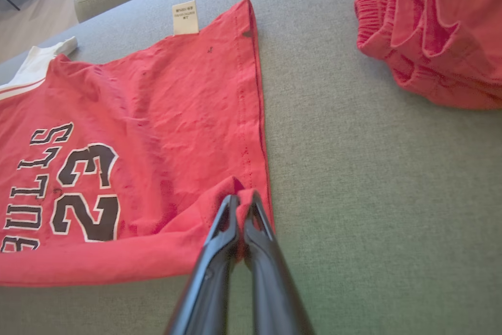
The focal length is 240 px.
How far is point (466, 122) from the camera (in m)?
0.15
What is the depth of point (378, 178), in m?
0.16
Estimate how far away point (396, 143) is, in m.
0.16
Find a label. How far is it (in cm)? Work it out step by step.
Location: (184, 17)
Edge pixels: (173, 19), (197, 16)
Size in pixels = √((197 - 173)² + (19 - 16)²) = 24 px
Real size ≈ 2.5 cm
Distance from the camera = focal length × real size / size in pixels = 240 × 2.5 / 24 = 25.0 cm
